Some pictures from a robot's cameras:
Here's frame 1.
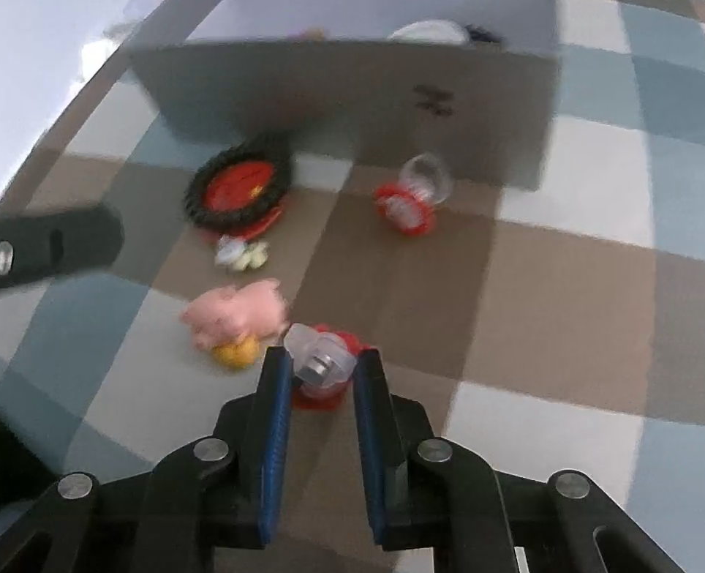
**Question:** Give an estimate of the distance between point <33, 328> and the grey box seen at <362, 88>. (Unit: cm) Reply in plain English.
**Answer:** The vector from point <33, 328> to the grey box seen at <362, 88> has a length of 18.4 cm.

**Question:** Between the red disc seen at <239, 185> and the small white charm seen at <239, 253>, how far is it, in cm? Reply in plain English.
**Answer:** A string stretched from the small white charm seen at <239, 253> to the red disc seen at <239, 185> would measure 3.7 cm.

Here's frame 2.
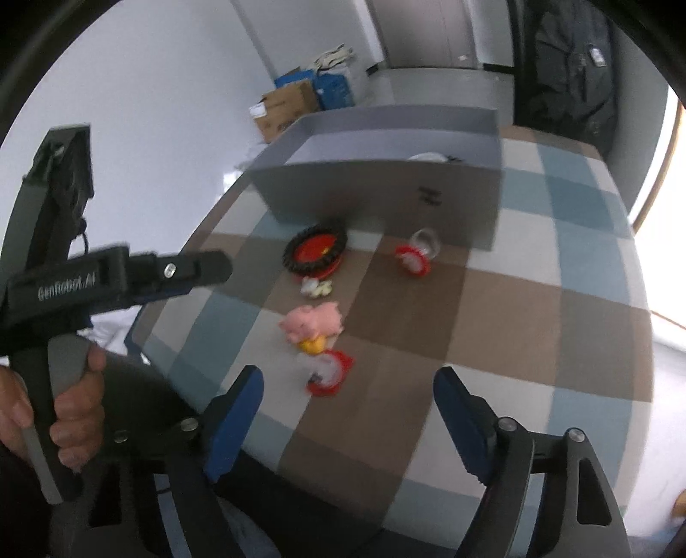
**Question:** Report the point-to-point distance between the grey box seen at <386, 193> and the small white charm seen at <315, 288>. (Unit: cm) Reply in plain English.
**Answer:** distance from the grey box seen at <386, 193> to the small white charm seen at <315, 288> is roughly 7.4 cm

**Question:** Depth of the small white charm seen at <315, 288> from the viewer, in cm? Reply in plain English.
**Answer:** The small white charm seen at <315, 288> is at a depth of 16.8 cm.

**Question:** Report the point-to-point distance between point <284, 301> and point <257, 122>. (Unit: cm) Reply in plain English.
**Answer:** Point <284, 301> and point <257, 122> are 114.7 cm apart.

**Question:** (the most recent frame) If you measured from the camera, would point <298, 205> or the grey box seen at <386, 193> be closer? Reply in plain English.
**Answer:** Checking point <298, 205> against the grey box seen at <386, 193>, the one with less depth is the grey box seen at <386, 193>.

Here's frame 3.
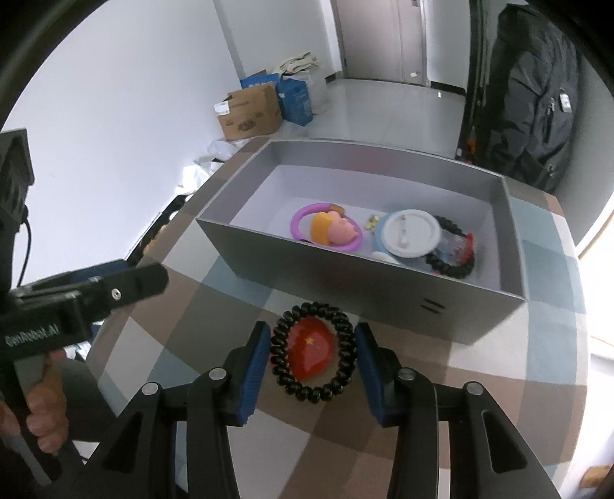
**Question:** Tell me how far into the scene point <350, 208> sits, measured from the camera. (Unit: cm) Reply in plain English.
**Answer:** Point <350, 208> has a depth from the camera of 19.6 cm.

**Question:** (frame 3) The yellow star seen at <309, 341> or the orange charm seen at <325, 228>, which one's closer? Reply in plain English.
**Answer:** In the depth comparison of the orange charm seen at <325, 228> and the yellow star seen at <309, 341>, the closer one is the yellow star.

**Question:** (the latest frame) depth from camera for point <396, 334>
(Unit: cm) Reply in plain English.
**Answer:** The z-distance from the camera to point <396, 334> is 13.4 cm.

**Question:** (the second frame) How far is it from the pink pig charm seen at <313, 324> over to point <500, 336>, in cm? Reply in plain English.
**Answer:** As the crow flies, the pink pig charm seen at <313, 324> to point <500, 336> is 10.2 cm.

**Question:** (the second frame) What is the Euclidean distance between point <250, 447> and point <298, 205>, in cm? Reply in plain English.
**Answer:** The real-world distance between point <250, 447> and point <298, 205> is approximately 17.2 cm.

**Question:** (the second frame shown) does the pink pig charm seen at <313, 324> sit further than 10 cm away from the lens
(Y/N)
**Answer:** Y

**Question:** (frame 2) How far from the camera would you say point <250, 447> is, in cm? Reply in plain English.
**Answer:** The depth of point <250, 447> is 13.1 cm.

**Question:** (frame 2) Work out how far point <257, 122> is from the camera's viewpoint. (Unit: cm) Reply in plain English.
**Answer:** Along the camera's viewing axis, point <257, 122> is 93.2 cm out.

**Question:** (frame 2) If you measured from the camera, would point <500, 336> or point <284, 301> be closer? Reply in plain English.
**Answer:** Between point <284, 301> and point <500, 336>, the nearer to the camera turns out to be point <500, 336>.

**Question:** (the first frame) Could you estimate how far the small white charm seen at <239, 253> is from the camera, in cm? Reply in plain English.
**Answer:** As far as I can tell, the small white charm seen at <239, 253> is 16.4 cm from the camera.

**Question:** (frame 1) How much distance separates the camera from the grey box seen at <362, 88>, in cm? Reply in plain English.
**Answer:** Relative to the camera, the grey box seen at <362, 88> sits at a depth of 14.5 cm.

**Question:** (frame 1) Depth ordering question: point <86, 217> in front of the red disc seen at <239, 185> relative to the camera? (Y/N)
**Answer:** Y

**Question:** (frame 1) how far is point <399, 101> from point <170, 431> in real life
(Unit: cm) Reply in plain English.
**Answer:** As the crow flies, point <170, 431> to point <399, 101> is 14.1 cm.

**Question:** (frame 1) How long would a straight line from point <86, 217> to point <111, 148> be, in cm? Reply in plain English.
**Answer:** From point <86, 217> to point <111, 148> it is 15.0 cm.

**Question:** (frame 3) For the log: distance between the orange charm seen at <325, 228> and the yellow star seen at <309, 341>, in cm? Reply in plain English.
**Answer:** A string stretched from the orange charm seen at <325, 228> to the yellow star seen at <309, 341> would measure 7.9 cm.

